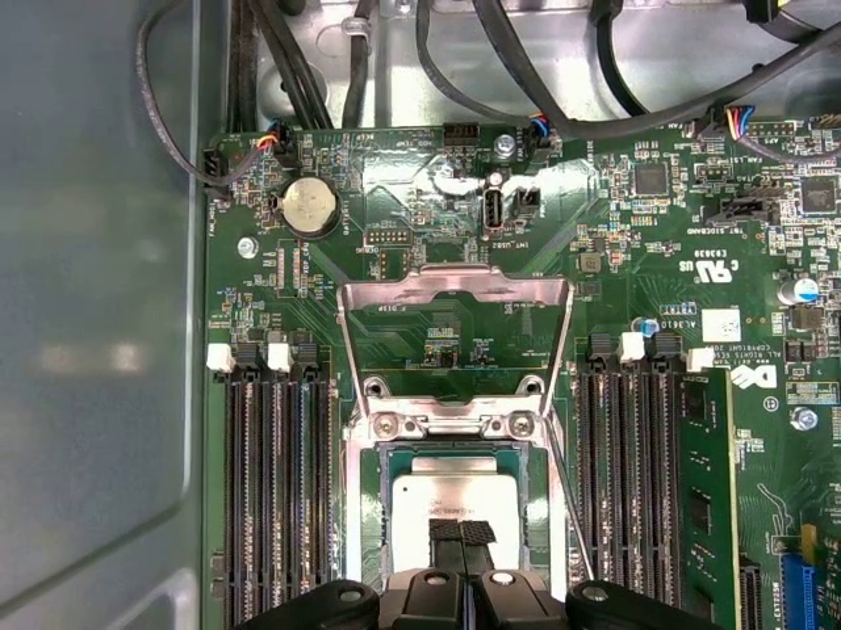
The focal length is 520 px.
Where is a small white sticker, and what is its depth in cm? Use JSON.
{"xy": [719, 322], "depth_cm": 18.1}
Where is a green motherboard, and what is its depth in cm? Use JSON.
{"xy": [690, 248], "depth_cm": 18.3}
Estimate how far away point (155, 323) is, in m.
0.164
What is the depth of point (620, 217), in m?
0.186
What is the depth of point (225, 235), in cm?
19.2
